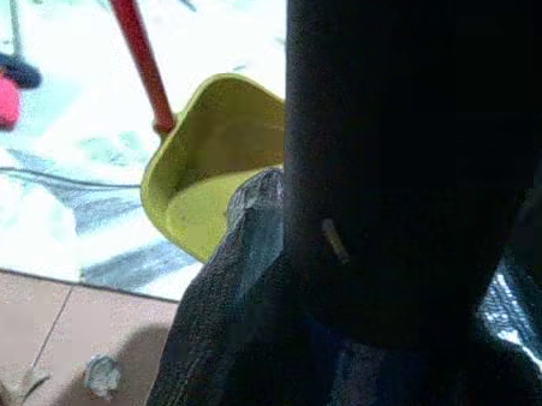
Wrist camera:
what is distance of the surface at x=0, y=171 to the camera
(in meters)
The surface at x=0, y=171 sits about 1.09 m away.
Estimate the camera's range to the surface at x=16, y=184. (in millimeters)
It's roughly 1067 mm from the lens.
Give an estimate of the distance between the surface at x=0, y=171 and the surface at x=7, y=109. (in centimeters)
That's roughly 17 cm.
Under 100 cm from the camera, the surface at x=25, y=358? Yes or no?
yes
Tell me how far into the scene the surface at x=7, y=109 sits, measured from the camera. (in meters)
Somewhere near 1.16 m.
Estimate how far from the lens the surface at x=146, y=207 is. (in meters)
Somewhere near 0.61 m.
